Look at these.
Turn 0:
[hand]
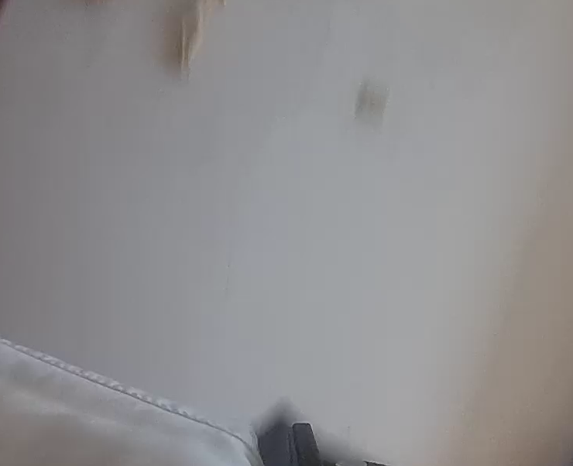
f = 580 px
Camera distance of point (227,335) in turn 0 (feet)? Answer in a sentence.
Point (227,335) in turn 0 sits 5.6 ft from the camera.

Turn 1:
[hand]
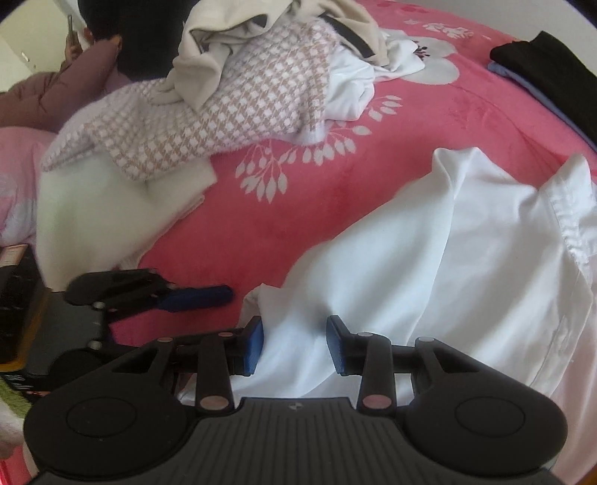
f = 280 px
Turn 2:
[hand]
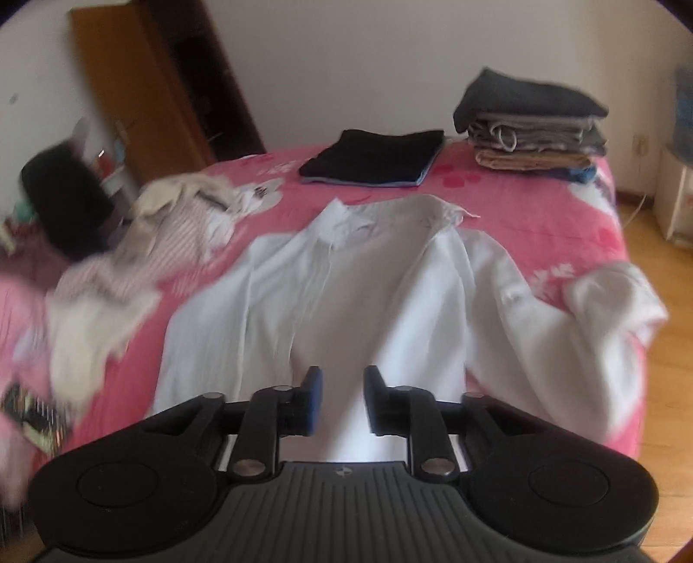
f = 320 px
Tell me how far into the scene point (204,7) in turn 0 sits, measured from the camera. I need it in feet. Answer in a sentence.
Point (204,7) in turn 0 has a depth from the camera of 5.9 ft.

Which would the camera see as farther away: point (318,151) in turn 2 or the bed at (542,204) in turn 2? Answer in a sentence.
Measured from the camera, the farther of point (318,151) in turn 2 and the bed at (542,204) in turn 2 is point (318,151) in turn 2.

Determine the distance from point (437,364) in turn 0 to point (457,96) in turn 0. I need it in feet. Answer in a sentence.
Between point (437,364) in turn 0 and point (457,96) in turn 0, the distance is 2.7 ft.

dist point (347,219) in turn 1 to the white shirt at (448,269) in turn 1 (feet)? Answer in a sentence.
The white shirt at (448,269) in turn 1 lies at a distance from point (347,219) in turn 1 of about 0.3 ft.

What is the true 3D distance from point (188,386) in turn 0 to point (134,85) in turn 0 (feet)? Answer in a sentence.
Point (188,386) in turn 0 and point (134,85) in turn 0 sit about 3.2 ft from each other.

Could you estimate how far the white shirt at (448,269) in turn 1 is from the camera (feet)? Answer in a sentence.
The depth of the white shirt at (448,269) in turn 1 is 0.6 ft.

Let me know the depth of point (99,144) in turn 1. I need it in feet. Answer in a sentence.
From where the picture was taken, point (99,144) in turn 1 is about 0.7 ft away.

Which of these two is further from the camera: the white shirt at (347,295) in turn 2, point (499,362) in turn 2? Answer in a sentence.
When the white shirt at (347,295) in turn 2 and point (499,362) in turn 2 are compared by camera distance, the farther is the white shirt at (347,295) in turn 2.

